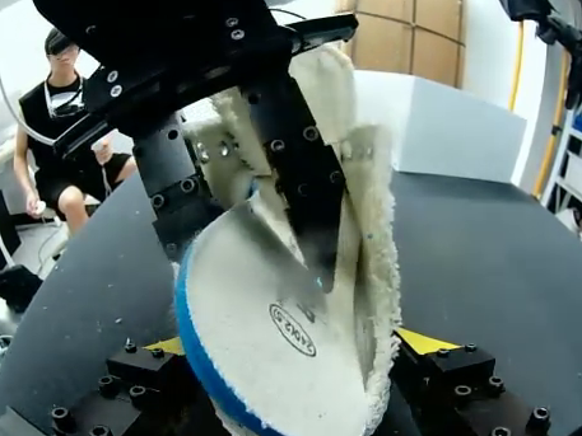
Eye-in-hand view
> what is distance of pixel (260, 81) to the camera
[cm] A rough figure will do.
About 9 centimetres from the camera.
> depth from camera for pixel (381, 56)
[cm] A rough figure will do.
The depth is 120 centimetres.
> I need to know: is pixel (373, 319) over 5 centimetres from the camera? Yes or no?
Yes
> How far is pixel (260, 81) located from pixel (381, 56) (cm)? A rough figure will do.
approx 146 centimetres
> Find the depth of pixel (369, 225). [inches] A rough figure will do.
Pixel (369, 225) sits about 4 inches away.
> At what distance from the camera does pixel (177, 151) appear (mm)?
That's 89 millimetres.
